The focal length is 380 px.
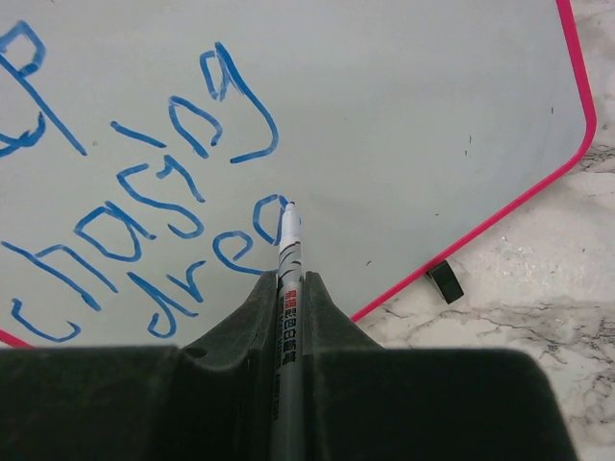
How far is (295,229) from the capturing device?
166 mm

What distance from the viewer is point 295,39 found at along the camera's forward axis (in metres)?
0.178

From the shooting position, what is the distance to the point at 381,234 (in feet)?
0.783

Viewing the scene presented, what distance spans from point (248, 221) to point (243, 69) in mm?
80

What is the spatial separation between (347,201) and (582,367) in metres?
0.186

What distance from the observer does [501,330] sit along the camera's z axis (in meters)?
0.255

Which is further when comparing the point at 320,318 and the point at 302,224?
the point at 302,224

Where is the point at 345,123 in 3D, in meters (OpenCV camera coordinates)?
(0.019, -0.058, 0.202)

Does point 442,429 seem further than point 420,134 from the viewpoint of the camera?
No

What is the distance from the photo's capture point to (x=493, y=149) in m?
0.228

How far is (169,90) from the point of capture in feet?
0.578

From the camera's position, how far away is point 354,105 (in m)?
0.198

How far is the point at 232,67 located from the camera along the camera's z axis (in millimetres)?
178

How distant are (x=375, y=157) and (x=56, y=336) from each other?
0.217 meters

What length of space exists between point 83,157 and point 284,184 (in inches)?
3.97

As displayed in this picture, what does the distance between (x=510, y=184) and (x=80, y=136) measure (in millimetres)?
249

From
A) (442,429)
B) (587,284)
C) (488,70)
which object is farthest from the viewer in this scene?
(587,284)

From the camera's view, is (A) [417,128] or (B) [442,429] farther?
(A) [417,128]

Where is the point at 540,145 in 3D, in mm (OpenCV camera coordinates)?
(145, -55, 235)

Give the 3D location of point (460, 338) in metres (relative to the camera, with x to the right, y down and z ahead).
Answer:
(0.105, 0.074, 0.261)

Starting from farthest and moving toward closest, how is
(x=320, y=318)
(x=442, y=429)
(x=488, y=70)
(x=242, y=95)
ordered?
(x=488, y=70) > (x=242, y=95) > (x=320, y=318) > (x=442, y=429)

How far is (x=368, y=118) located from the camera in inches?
7.99

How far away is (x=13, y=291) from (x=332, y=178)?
187 mm
